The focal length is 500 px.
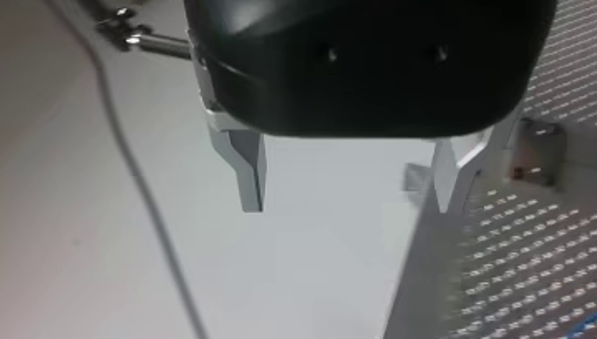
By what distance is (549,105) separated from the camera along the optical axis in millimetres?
600

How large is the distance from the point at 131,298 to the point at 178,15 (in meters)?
1.229

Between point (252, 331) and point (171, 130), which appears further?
point (171, 130)

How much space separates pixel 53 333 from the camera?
1229mm

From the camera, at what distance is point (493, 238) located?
1.595ft

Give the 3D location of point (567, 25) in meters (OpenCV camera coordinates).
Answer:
(0.377, -0.201, 0.699)

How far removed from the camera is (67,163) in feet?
5.320

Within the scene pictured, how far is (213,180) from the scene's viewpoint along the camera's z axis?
1.524 meters

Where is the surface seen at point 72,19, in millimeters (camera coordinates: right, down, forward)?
(-948, -629, 2165)

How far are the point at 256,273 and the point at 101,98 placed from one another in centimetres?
94.2

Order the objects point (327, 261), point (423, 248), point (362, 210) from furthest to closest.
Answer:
point (362, 210) → point (327, 261) → point (423, 248)

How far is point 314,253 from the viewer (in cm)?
130.4

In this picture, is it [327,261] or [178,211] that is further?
[178,211]

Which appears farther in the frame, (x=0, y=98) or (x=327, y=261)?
(x=0, y=98)

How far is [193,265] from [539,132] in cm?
98.7

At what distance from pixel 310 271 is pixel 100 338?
0.525 metres

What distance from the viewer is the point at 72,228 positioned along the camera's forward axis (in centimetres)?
144.4

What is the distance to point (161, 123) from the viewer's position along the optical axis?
1.709m

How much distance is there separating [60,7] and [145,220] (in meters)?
1.296

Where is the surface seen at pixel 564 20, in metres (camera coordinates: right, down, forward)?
(0.376, -0.210, 0.708)

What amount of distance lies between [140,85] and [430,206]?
1542mm

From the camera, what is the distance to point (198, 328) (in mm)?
1204

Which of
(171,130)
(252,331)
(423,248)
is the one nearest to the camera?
(423,248)
